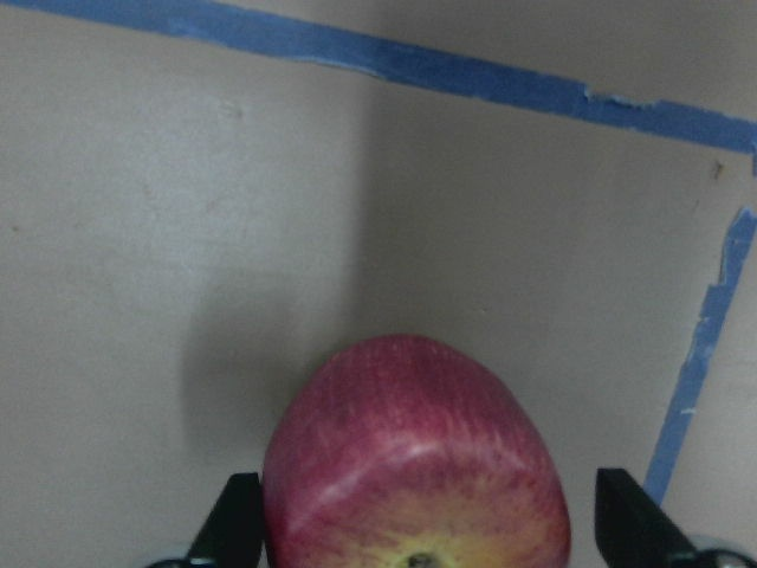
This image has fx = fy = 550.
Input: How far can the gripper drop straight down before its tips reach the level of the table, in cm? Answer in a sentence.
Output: The fingertips are 1.7 centimeters off the table.
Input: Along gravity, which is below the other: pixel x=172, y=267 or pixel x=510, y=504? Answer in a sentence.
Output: The one that's lower is pixel x=172, y=267.
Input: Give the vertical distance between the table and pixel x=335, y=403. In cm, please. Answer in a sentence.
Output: Pixel x=335, y=403 is 3.5 centimeters above the table.
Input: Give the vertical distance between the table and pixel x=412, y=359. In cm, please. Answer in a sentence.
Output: Measured up from the table, pixel x=412, y=359 is at 2.3 centimeters.
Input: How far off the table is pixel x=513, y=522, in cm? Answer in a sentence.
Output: Relative to the table, the height of pixel x=513, y=522 is 6.1 centimeters.
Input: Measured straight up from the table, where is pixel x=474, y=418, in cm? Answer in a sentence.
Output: Measured up from the table, pixel x=474, y=418 is at 4.8 centimeters.
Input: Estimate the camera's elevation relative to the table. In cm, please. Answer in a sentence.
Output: The lens's height over the table is 15.1 centimeters.
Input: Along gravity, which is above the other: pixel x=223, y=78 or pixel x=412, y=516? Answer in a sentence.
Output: Of pixel x=223, y=78 and pixel x=412, y=516, pixel x=412, y=516 is higher.
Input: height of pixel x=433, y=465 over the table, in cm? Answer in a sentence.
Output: Relative to the table, the height of pixel x=433, y=465 is 5.7 centimeters.
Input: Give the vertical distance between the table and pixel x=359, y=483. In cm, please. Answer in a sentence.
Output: Measured up from the table, pixel x=359, y=483 is at 5.6 centimeters.
